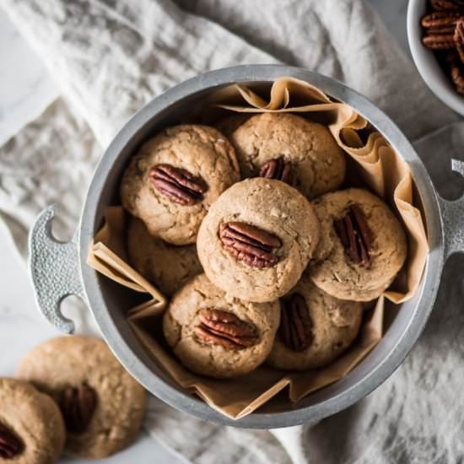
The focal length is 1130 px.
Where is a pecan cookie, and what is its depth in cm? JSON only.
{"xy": [88, 393], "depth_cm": 63.6}
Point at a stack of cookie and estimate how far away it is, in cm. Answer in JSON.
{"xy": [257, 242], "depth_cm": 51.5}
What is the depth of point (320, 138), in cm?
55.5
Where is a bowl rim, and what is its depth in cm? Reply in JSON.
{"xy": [413, 320], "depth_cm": 53.3}
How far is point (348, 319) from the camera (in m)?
0.57
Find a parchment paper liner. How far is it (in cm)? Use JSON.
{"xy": [361, 171], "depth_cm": 57.0}
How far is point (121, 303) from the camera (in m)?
0.56
